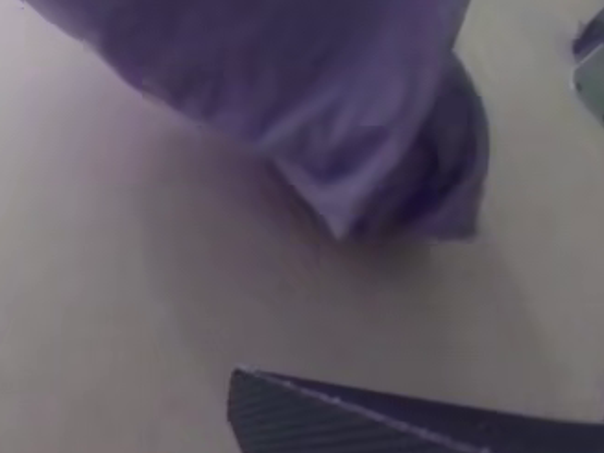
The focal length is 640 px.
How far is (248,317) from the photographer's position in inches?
11.58

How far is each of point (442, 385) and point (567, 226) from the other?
182 mm

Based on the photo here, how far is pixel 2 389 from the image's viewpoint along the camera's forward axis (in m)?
0.229

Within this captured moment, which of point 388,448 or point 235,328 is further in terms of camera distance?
point 235,328

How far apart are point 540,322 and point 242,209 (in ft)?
0.713

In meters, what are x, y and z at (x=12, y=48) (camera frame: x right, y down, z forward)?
(-0.140, -0.091, 0.286)

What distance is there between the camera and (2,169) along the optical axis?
0.857 ft

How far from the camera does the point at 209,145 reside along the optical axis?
1.042ft

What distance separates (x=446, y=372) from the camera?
0.342 meters

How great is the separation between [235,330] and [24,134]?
134 millimetres

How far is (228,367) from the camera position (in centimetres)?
28.1

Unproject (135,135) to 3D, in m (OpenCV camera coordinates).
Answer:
(-0.080, -0.044, 0.300)

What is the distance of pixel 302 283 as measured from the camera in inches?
12.40

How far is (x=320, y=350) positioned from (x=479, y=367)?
11.0 centimetres

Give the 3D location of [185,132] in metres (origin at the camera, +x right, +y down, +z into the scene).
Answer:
(-0.057, -0.047, 0.314)

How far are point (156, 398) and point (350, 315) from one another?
11.0cm

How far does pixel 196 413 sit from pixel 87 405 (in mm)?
48

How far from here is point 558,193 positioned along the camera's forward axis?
1.488ft

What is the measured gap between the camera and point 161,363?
26.6cm
